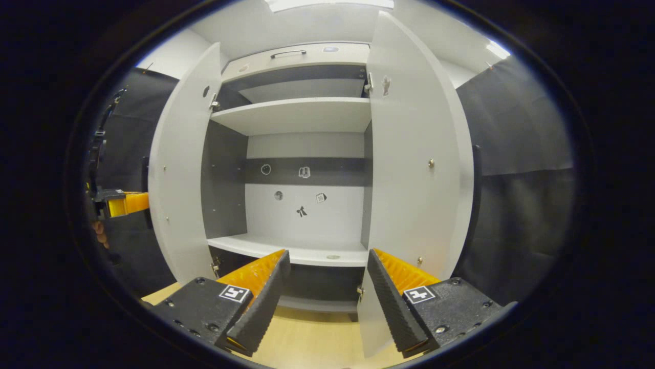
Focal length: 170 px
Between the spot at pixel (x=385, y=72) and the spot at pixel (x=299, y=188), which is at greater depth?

spot at pixel (x=299, y=188)

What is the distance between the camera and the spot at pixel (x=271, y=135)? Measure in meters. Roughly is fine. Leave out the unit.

0.62

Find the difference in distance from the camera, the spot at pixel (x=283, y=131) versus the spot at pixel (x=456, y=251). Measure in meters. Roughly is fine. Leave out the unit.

0.51

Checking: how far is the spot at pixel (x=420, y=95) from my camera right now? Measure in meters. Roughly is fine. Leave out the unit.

0.12

